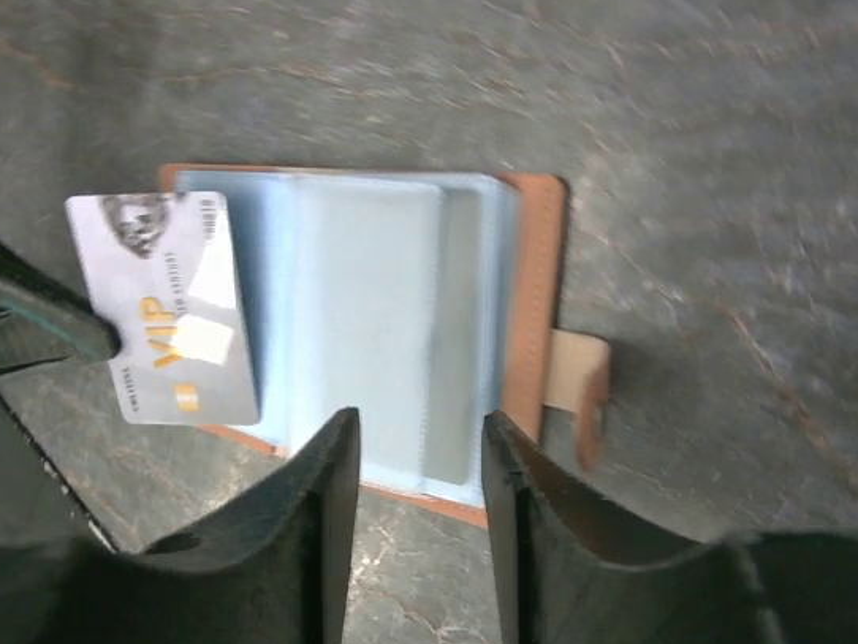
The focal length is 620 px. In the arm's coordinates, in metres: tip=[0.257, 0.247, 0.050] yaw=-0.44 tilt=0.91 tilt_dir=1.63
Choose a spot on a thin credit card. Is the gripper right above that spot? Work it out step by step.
Thin credit card: pixel (154, 252)
Going straight down, the gripper lands at: (477, 401)
Error right in the image ~ -0.108 m
Error up in the image ~ 0.044 m
Image right, in the arm's axes = (cos(yaw), sin(yaw)) = (cos(-0.44), sin(-0.44)) = (0.905, -0.426)
Image up, in the arm's axes = (-sin(yaw), cos(yaw)) = (0.426, 0.905)
Move = error right * image right + error up * image up = -0.108 * (0.905, -0.426) + 0.044 * (0.426, 0.905) = (-0.079, 0.086) m
Goal = tip + move = (0.257, 0.247) + (-0.079, 0.086) = (0.178, 0.333) m
Distance to move = sqrt((-0.079)**2 + 0.086**2) = 0.117 m
Lined up (within 0.02 m)? 0.117 >= 0.02, so no
